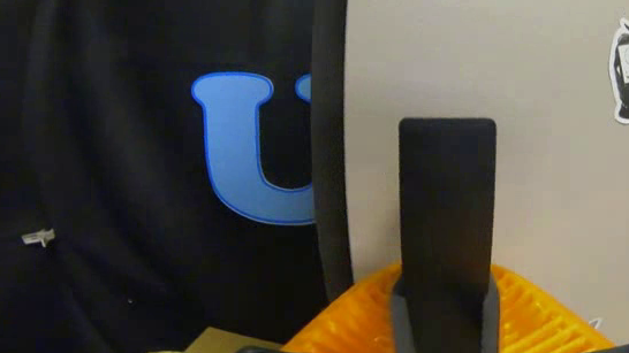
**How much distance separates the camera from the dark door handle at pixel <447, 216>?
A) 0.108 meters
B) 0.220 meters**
A

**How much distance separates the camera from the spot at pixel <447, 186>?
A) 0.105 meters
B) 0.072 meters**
A

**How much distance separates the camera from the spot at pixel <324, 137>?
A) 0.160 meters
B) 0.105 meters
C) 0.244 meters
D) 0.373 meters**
A

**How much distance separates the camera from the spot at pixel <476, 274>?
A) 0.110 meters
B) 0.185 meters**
A

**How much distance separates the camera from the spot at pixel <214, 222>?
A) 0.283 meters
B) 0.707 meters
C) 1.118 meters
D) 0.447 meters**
B

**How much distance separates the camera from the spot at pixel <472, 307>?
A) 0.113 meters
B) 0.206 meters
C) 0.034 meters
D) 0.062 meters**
A

